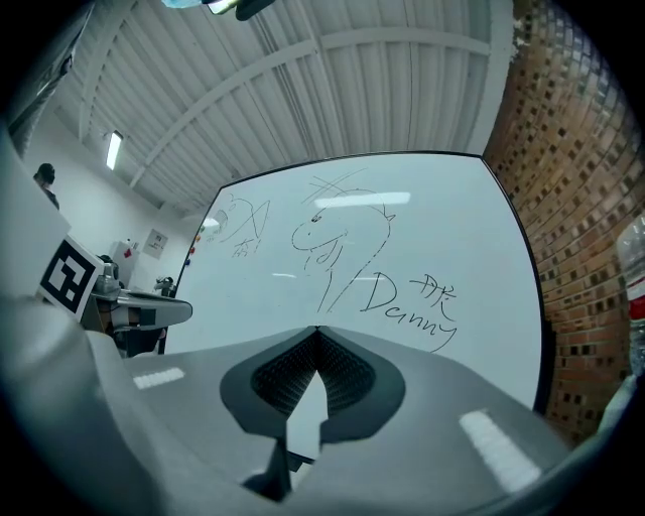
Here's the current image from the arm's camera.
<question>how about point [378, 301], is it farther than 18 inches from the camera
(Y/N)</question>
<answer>N</answer>
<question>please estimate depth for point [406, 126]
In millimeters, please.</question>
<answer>1158 millimeters</answer>
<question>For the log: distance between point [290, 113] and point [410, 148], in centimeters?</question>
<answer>134.3 centimeters</answer>
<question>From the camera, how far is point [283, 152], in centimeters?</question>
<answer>166.4 centimeters</answer>
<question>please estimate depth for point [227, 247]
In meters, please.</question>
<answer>0.479 meters</answer>
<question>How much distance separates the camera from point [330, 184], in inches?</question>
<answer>18.2 inches</answer>
